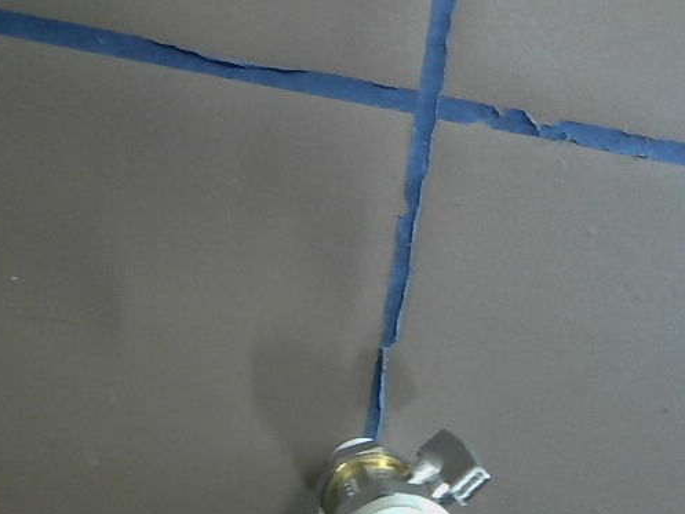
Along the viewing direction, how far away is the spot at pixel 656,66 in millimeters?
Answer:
285
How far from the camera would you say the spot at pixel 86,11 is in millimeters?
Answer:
267
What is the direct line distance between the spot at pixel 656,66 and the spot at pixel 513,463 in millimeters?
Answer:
187
